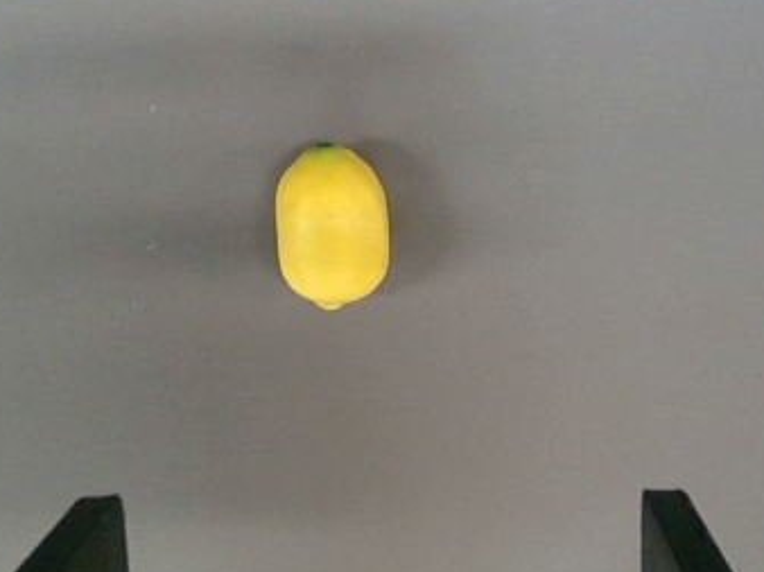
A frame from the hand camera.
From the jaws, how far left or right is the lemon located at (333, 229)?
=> Left: 4.2 centimetres.
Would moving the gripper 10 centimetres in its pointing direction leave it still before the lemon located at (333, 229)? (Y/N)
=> Y.
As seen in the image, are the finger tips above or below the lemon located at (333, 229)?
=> Below.
